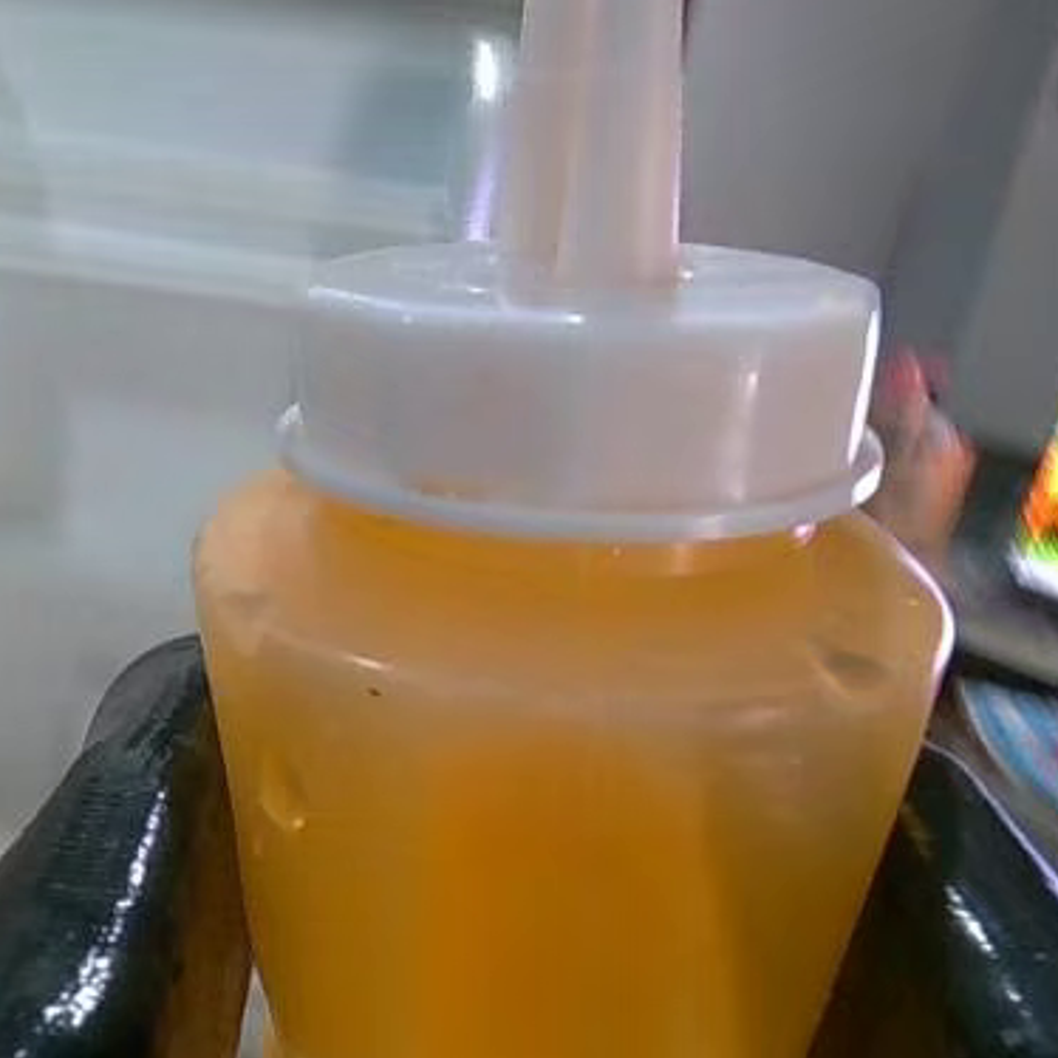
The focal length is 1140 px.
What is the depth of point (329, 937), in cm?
6.9
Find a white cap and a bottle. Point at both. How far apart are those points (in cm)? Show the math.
White cap: at (584, 374), depth ≈ 5.9 cm
Bottle: at (465, 855), depth ≈ 6.2 cm
Offset in the image plane ≈ 2.6 cm
Depth offset = 6.2 - 5.9 = 0.3 cm
Straight-line distance = sqrt(offset in the image plane^2 + depth offset^2) = sqrt(2.6^2 + 0.3^2) = 2.6 cm
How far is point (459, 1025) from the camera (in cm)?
6.8
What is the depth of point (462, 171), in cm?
62.9
